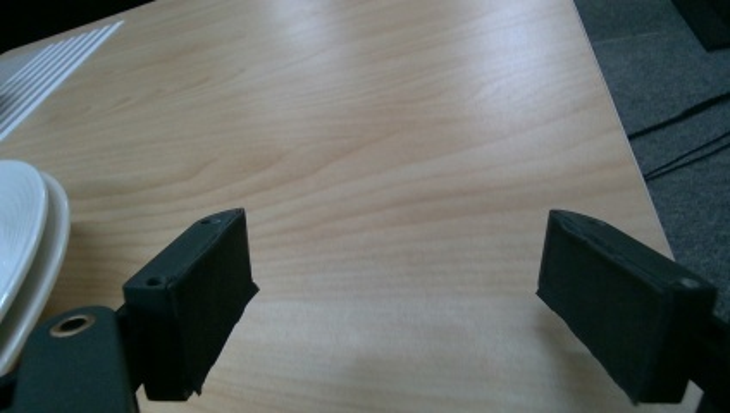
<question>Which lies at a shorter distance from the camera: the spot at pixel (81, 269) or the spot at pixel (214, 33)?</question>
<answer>The spot at pixel (81, 269).</answer>
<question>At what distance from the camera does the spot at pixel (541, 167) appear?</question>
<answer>~0.141 meters.</answer>
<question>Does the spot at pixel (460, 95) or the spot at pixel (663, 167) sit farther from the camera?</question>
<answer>The spot at pixel (663, 167).</answer>
